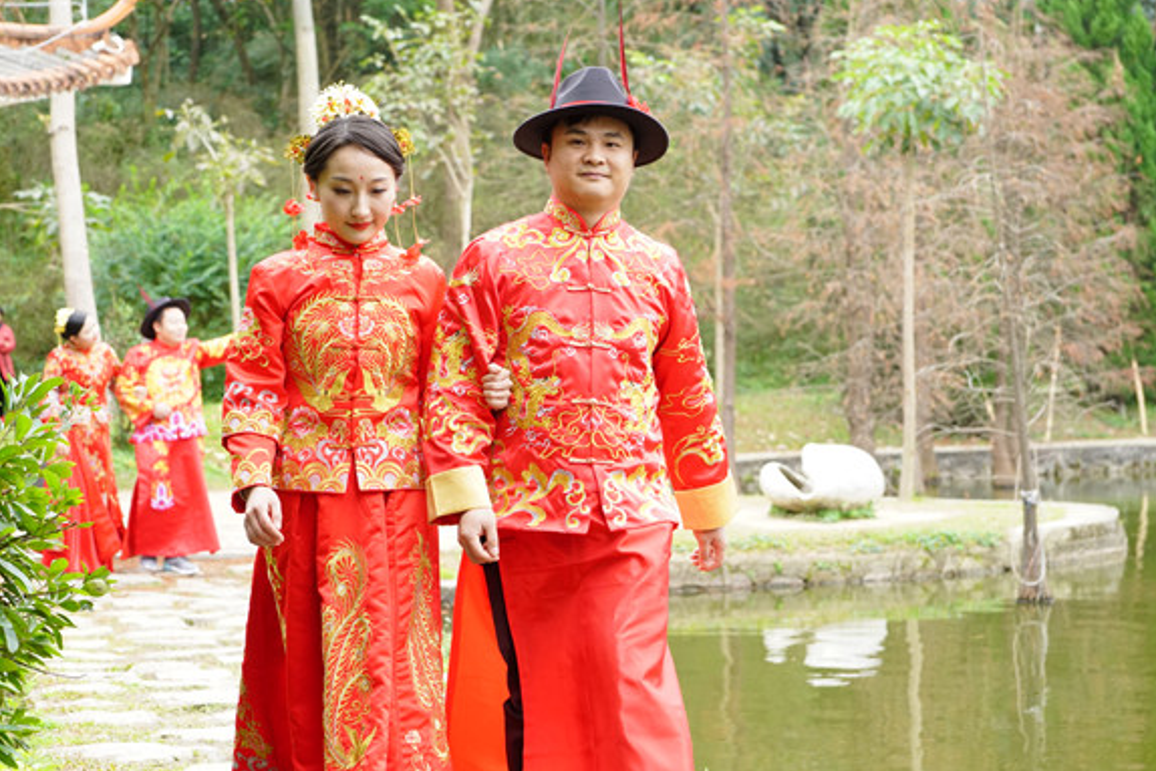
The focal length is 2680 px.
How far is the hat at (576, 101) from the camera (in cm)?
558.0
